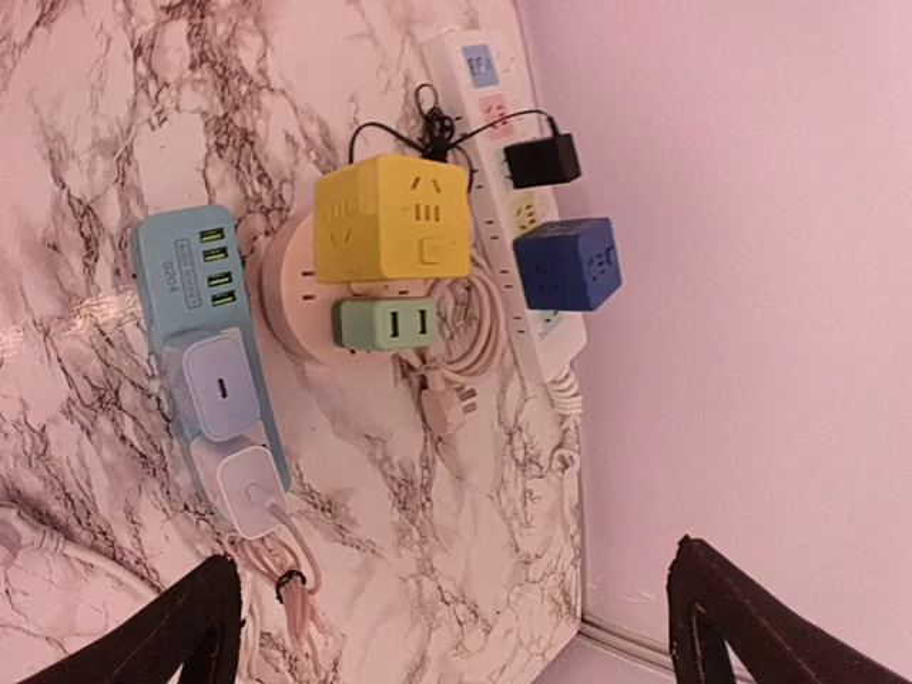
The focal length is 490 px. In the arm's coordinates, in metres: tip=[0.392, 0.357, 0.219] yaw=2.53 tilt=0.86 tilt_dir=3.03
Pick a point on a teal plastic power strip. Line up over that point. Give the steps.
Teal plastic power strip: pixel (188, 264)
Spot straight below the gripper: (211, 445)
Offset right in the image ≈ 0.003 m
Offset up in the image ≈ 0.080 m
Image right, in the arm's axes = (cos(yaw), sin(yaw)) = (cos(2.53), sin(2.53)) = (-0.819, 0.574)
Image up, in the arm's axes = (-sin(yaw), cos(yaw)) = (-0.574, -0.819)
Move = offset right × image right + offset up × image up = 0.003 × (-0.819, 0.574) + 0.080 × (-0.574, -0.819) = (-0.048, -0.064) m
Target = tip + move = (0.392, 0.357) + (-0.048, -0.064) = (0.344, 0.293) m
Distance to move = √((-0.048)² + (-0.064)²) = 0.080 m
Lined up before moving (within 0.02 m)? 0.080 ≥ 0.02, so no
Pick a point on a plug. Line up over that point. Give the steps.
Plug: pixel (207, 369)
Spot straight below the gripper: (211, 445)
Offset right in the image ≈ -0.002 m
Offset up in the image ≈ 0.035 m
Image right, in the arm's axes = (cos(yaw), sin(yaw)) = (cos(2.53), sin(2.53)) = (-0.819, 0.574)
Image up, in the arm's axes = (-sin(yaw), cos(yaw)) = (-0.574, -0.819)
Move = offset right × image right + offset up × image up = -0.002 × (-0.819, 0.574) + 0.035 × (-0.574, -0.819) = (-0.018, -0.030) m
Target = tip + move = (0.392, 0.357) + (-0.018, -0.030) = (0.374, 0.327) m
Distance to move = √((-0.018)² + (-0.030)²) = 0.035 m
Lined up before moving (within 0.02 m)? 0.035 ≥ 0.02, so no
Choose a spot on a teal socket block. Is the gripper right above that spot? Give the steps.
Teal socket block: pixel (365, 324)
Spot straight below the gripper: (211, 445)
Offset right in the image ≈ 0.082 m
Offset up in the image ≈ 0.049 m
Image right, in the arm's axes = (cos(yaw), sin(yaw)) = (cos(2.53), sin(2.53)) = (-0.819, 0.574)
Image up, in the arm's axes = (-sin(yaw), cos(yaw)) = (-0.574, -0.819)
Move = offset right × image right + offset up × image up = 0.082 × (-0.819, 0.574) + 0.049 × (-0.574, -0.819) = (-0.095, 0.007) m
Target = tip + move = (0.392, 0.357) + (-0.095, 0.007) = (0.297, 0.364) m
Distance to move = √((-0.095)² + 0.007²) = 0.095 m
Lined up (within 0.02 m)? 0.095 ≥ 0.02, so no
